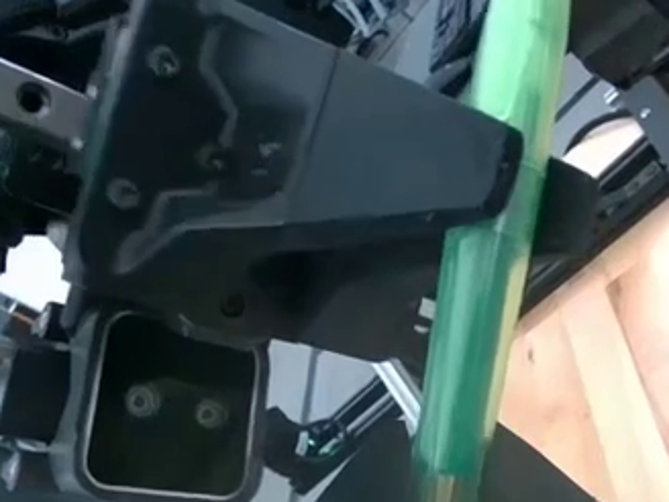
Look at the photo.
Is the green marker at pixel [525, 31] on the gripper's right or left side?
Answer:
right
